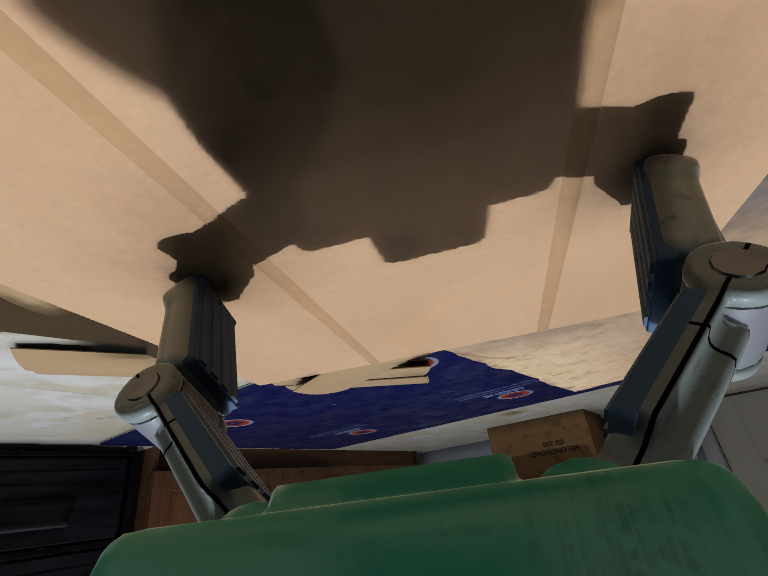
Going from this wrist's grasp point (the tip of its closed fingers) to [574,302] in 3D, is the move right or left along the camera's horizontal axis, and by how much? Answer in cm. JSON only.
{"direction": "right", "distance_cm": 8.1}

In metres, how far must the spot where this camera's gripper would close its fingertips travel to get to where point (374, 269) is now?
0.019

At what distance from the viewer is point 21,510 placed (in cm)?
95.3

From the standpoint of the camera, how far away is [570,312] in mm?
201

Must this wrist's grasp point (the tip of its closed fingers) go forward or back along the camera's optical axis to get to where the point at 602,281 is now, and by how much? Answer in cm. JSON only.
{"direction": "forward", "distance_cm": 4.6}

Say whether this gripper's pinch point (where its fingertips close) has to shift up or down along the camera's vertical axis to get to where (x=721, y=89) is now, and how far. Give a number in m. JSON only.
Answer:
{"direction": "up", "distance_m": 0.032}

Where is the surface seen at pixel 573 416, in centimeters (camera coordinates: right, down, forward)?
(72.5, 49.1, 158.2)

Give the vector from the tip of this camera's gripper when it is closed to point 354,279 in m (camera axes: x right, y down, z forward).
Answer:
(-0.017, 0.008, 0.020)

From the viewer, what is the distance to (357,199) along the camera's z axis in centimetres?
10.8

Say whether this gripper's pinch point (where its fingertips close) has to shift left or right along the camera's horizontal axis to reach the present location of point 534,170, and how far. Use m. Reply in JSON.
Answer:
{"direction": "right", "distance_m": 0.032}

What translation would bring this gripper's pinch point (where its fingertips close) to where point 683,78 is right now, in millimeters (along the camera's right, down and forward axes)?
(55, -33, -40)

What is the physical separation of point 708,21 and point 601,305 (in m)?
0.142

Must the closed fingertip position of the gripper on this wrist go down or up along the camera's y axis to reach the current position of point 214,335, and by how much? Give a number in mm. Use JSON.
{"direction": "down", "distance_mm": 24}

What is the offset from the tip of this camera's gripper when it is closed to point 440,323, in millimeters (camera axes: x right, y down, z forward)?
(20, 28, 68)

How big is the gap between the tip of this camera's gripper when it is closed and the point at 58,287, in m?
0.110

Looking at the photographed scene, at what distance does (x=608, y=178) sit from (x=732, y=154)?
0.032 metres

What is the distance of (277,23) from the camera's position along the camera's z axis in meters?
0.067

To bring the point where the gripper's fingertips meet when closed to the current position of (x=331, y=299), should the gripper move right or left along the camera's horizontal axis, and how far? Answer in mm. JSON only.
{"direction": "left", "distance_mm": 27}

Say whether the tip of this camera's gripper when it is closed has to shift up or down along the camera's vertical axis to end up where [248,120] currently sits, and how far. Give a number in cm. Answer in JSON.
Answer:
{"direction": "up", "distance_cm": 2.3}
